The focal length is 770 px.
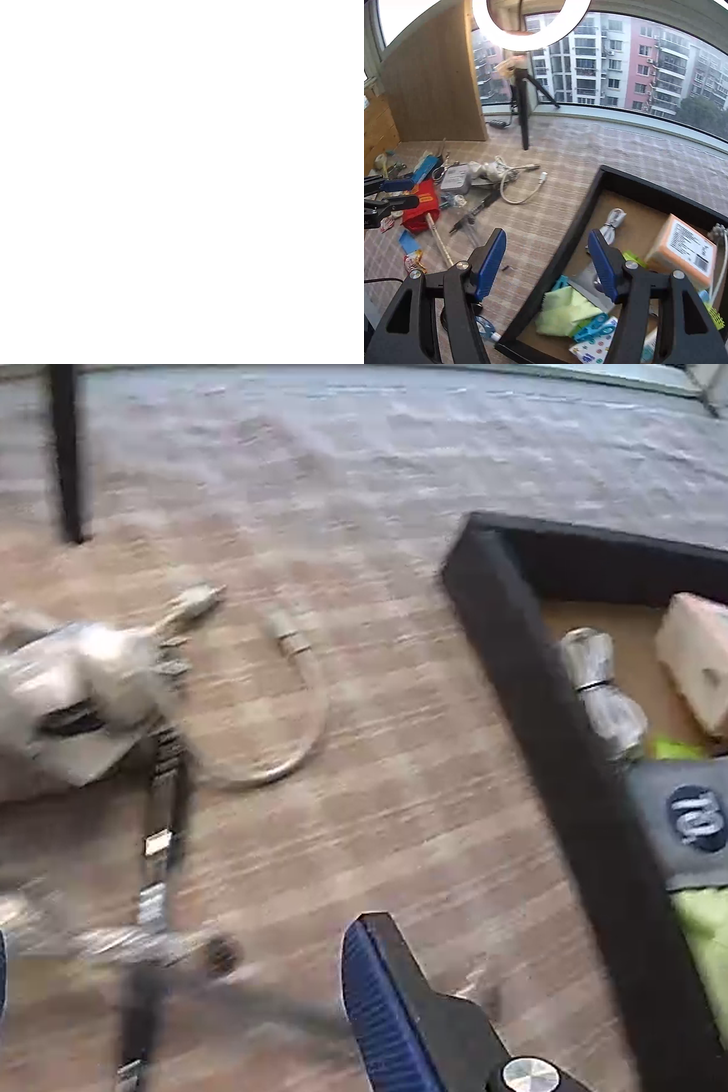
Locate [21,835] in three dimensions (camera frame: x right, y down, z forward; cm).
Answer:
(-11.5, 3.7, 24.1)

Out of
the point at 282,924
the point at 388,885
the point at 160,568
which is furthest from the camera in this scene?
the point at 160,568

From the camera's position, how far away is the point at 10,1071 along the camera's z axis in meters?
0.196

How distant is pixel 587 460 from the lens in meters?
0.581

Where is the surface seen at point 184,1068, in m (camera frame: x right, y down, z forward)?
(-0.052, 0.107, 0.219)

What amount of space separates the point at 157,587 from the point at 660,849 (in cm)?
25.7

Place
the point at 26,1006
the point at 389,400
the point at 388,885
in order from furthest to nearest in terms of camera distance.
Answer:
the point at 389,400
the point at 388,885
the point at 26,1006

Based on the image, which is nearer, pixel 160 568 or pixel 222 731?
pixel 222 731

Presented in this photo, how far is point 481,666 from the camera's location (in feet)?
1.227

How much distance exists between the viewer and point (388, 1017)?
9.4 cm

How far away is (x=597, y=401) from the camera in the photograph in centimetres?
68.2

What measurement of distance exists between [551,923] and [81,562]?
0.257 meters

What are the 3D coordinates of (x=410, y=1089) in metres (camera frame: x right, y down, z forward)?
(0.007, 0.042, 0.084)

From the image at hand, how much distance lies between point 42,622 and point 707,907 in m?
0.305

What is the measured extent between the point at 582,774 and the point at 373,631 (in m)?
0.119

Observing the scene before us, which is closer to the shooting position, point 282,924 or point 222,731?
point 282,924

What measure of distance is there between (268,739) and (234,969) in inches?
4.05

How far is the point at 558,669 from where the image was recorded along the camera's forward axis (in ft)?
1.067

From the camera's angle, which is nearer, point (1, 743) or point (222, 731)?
point (1, 743)

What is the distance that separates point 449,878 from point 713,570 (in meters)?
0.307

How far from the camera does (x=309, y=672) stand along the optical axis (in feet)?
1.093

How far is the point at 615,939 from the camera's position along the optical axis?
0.296 m

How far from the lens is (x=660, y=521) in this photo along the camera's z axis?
568 millimetres
